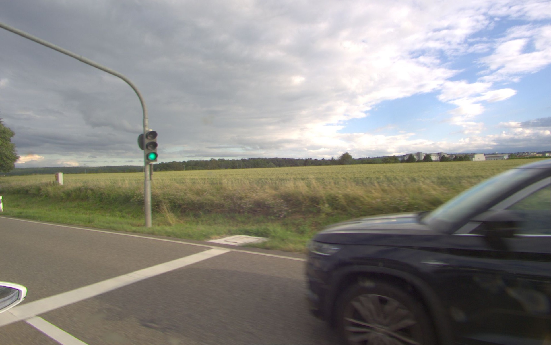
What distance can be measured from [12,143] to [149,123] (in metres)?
37.6

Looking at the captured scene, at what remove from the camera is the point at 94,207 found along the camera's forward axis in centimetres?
1792

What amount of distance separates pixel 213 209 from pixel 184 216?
1651 mm

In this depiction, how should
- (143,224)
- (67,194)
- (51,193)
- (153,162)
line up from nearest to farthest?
1. (153,162)
2. (143,224)
3. (67,194)
4. (51,193)

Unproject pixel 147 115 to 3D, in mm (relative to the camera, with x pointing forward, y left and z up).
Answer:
(10635, 4852, 2264)

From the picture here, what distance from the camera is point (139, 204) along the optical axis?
16118mm

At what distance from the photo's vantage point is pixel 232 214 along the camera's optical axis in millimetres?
12058

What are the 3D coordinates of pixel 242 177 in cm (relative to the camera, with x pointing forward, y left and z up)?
(2287, 269, 3)

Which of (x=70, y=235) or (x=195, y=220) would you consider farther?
(x=195, y=220)

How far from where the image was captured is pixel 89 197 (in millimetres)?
19630

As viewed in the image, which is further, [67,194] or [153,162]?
[67,194]

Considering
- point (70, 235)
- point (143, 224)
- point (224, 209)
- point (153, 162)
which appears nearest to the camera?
point (70, 235)

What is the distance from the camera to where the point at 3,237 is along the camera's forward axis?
8480 mm

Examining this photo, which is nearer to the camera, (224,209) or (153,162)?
(153,162)

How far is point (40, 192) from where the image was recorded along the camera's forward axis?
2516cm

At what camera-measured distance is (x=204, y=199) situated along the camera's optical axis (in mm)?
13280

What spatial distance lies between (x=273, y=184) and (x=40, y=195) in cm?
2145

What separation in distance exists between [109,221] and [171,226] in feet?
11.6

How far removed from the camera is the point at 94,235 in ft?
28.3

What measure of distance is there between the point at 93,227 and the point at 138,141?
11.2 ft

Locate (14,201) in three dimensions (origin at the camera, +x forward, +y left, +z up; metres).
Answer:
(25.56, 23.69, -2.12)

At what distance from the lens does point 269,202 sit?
11.4 metres

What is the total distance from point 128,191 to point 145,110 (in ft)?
27.3
